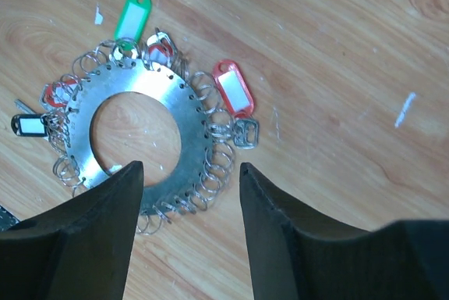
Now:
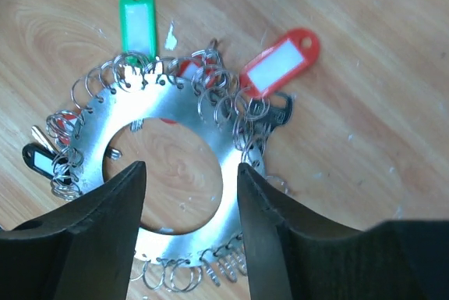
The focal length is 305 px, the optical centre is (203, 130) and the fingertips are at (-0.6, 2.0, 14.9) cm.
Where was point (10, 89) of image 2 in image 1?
out of view
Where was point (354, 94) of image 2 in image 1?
[224, 29]
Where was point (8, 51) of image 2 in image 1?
out of view
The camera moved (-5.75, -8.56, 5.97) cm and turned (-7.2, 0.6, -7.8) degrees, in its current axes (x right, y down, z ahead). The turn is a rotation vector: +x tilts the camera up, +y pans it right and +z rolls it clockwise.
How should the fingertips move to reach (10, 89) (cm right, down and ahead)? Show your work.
Same point in image 1: out of view, so can't triangulate
Depth by eye ≈ 22.5 cm
Right of the camera ≈ -14.4 cm
Down from the camera ≈ -3.0 cm
Offset = (right, down, depth) − fingertips = (-14.4, -3.0, 22.5) − (-0.6, 2.0, 14.9) = (-13.8, -5.0, 7.6) cm
Would closing now pinch that exact spot? no
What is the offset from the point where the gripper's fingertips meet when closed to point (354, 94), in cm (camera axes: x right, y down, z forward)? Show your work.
Same point in image 1: (224, 29)
Lens distortion: small
With the camera's turn undone = (224, 29) rotated by (7.2, -0.6, 7.8) degrees = (239, -12)
Shift in x = 239 − 354 = -115 px
Pixels from centre = 239 − 203 = 36 px
Depth = (focal length × move right − pixels from centre × move ahead) ÷ shift = (305 × (-5.75) − 36 × 5.97) ÷ (-115) = (-1753.75 − 214.92) ÷ (-115) = -1968.67 ÷ (-115) = 17.1 cm
Right of the camera = (x − centre x) × depth ÷ focal length = (354 − 203) × 17.1 ÷ 305 = 8.5 cm
Down from the camera = (y − centre y) × depth ÷ focal length = (94 − 130) × 17.1 ÷ 305 = -2.0 cm
Offset = (right, down, depth) − fingertips = (8.5, -2.0, 17.1) − (-0.6, 2.0, 14.9) = (9.1, -4.0, 2.2) cm
Would closing now pinch that exact spot? no
